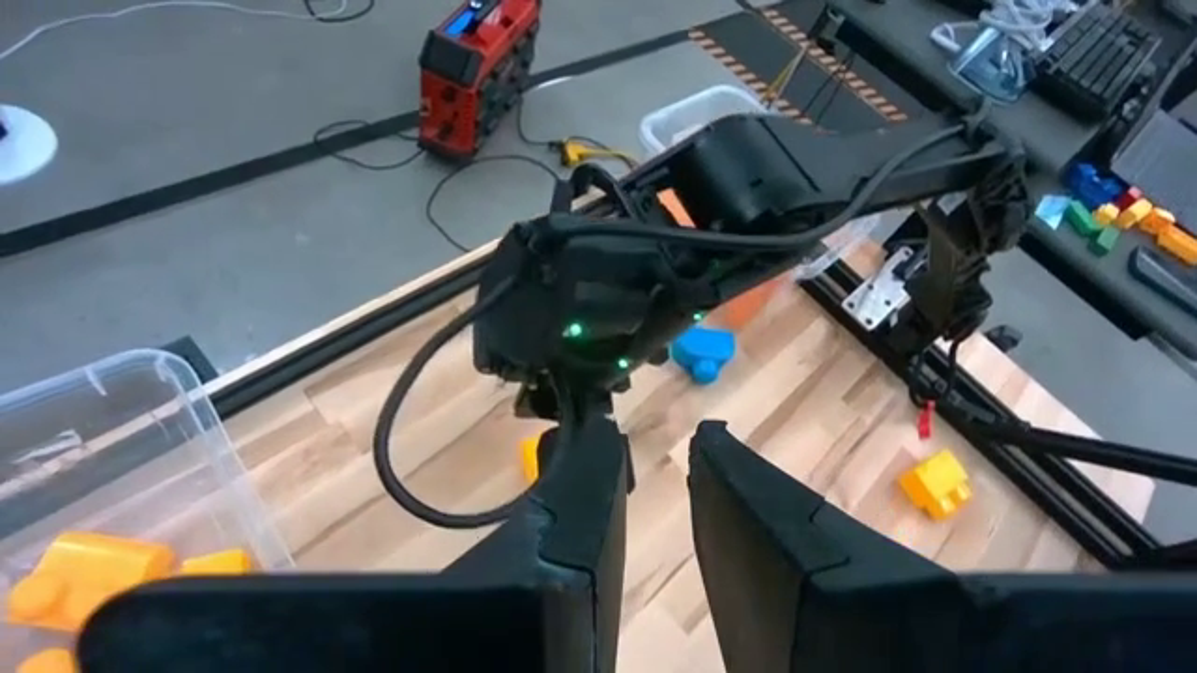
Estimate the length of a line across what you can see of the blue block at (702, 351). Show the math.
Physical span ≈ 6.3 cm
Edges: (686, 369), (724, 330)
Span in the image = √((724 - 686)² + (369 - 330)²) = 54 px
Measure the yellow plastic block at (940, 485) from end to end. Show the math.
Physical span ≈ 6.9 cm
Edges: (914, 503), (964, 470)
Span in the image = √((964 - 914)² + (503 - 470)²) = 60 px
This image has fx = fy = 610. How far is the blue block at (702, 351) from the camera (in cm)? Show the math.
Distance from the camera = focal length × physical span / span in the image = 610 × 6.3 / 54 = 71.2 cm
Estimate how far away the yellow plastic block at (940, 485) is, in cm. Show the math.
Distance from the camera = focal length × physical span / span in the image = 610 × 6.9 / 60 = 70.2 cm
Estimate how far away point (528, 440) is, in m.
0.592
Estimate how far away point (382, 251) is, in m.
1.671
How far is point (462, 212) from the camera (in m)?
1.821
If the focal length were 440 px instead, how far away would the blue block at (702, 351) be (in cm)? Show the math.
Distance from the camera = focal length × physical span / span in the image = 440 × 6.3 / 54 = 51.3 cm
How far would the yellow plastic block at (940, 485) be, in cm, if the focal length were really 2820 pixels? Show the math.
Distance from the camera = focal length × physical span / span in the image = 2820 × 6.9 / 60 = 324.3 cm
